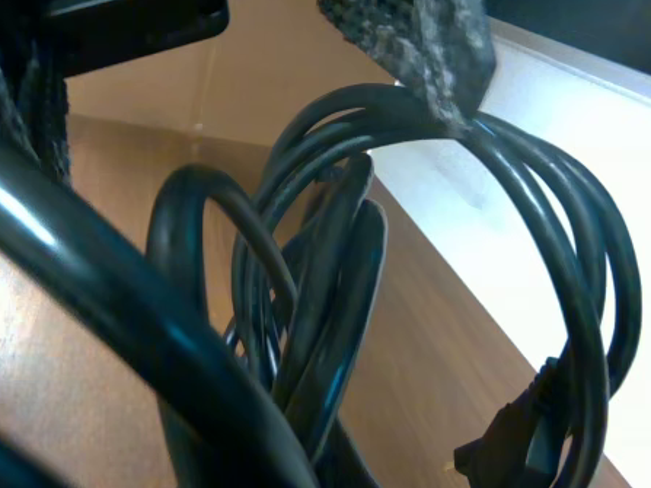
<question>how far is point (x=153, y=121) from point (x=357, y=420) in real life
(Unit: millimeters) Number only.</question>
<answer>740</answer>
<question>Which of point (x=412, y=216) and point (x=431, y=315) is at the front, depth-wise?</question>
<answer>point (x=431, y=315)</answer>
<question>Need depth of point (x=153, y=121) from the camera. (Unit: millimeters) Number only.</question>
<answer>958</answer>
